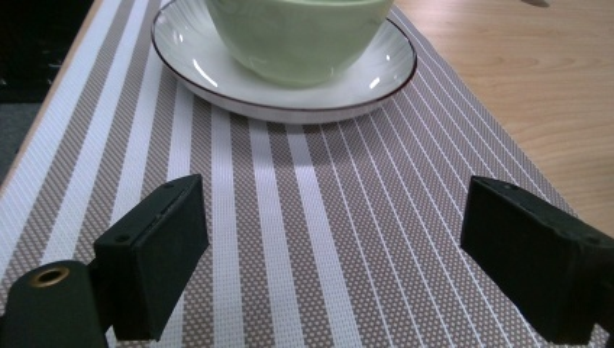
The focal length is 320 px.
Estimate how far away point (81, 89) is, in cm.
19.9
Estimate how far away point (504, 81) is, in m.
0.28
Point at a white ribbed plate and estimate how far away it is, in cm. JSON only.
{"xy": [188, 45], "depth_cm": 22.6}
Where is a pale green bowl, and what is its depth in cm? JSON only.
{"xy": [297, 39], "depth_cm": 16.5}
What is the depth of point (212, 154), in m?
0.18
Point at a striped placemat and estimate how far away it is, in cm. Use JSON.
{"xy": [335, 267], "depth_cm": 14.3}
